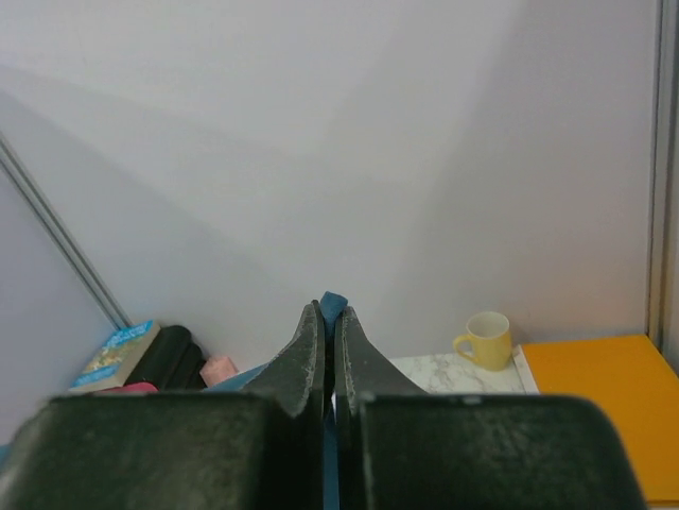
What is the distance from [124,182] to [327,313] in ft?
2.896

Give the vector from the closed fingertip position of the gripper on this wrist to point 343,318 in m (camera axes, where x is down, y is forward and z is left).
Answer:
(-0.002, -0.023, -0.004)

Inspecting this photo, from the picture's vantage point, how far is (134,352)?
95.9 centimetres

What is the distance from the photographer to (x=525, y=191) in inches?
27.96

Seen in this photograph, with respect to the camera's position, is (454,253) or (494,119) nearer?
(494,119)

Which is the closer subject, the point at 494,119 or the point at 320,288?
the point at 494,119

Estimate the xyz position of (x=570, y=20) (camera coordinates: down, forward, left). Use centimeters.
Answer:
(-32.9, 57.4, -32.6)

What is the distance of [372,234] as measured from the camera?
815 millimetres

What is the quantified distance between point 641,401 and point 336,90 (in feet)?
2.358

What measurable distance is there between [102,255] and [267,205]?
18.51 inches

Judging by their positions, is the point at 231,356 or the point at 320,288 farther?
the point at 231,356

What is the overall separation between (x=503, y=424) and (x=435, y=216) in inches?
29.90

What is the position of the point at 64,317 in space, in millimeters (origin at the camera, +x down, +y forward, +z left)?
(142, 957, 637)

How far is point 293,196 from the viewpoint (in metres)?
0.807

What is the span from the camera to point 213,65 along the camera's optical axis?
70.9 centimetres

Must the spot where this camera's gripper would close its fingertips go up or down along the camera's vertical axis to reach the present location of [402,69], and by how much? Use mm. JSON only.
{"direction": "up", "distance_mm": 314}

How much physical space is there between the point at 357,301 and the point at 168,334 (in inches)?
19.46

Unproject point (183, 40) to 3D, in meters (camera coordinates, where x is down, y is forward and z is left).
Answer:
(-0.365, 0.697, 0.262)

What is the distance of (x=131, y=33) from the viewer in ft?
2.327

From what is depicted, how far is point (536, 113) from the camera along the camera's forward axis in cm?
64.4

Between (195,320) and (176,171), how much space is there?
0.396 meters

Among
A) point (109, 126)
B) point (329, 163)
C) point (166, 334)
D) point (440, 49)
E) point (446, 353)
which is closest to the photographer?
point (440, 49)

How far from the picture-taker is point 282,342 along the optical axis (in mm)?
1023

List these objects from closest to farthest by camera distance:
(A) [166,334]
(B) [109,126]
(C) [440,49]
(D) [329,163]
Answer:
(C) [440,49]
(D) [329,163]
(B) [109,126]
(A) [166,334]

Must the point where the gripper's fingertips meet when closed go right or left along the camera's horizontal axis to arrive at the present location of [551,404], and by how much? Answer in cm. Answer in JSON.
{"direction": "right", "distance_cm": 1.9}

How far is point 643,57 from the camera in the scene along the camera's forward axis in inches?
22.82

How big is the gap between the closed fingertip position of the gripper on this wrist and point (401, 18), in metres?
0.607
